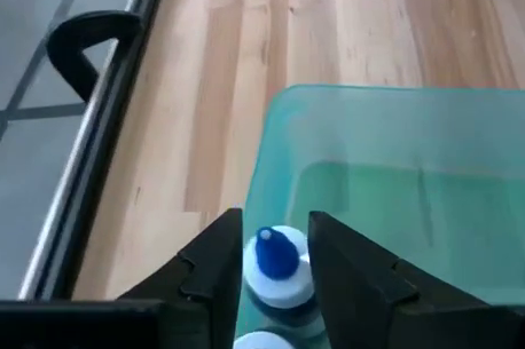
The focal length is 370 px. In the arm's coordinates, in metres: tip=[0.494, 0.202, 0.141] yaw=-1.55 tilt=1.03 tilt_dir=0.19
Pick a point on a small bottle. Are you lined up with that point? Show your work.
Small bottle: pixel (276, 269)
Going straight down, the gripper lands at: (295, 257)
Error right in the image ≈ -0.007 m
Error up in the image ≈ -0.003 m
Image right, in the arm's axes = (cos(yaw), sin(yaw)) = (cos(-1.55), sin(-1.55)) = (0.021, -1.000)
Image up, in the arm's axes = (-sin(yaw), cos(yaw)) = (1.000, 0.021)
Move = error right × image right + error up × image up = -0.007 × (0.021, -1.000) + (-0.003) × (1.000, 0.021) = (-0.003, 0.007) m
New position = tip + move = (0.494, 0.202) + (-0.003, 0.007) = (0.491, 0.209) m
Length of the move = √((-0.003)² + 0.007²) = 0.008 m
Lined up (within 0.02 m)? 0.008 < 0.02, so yes
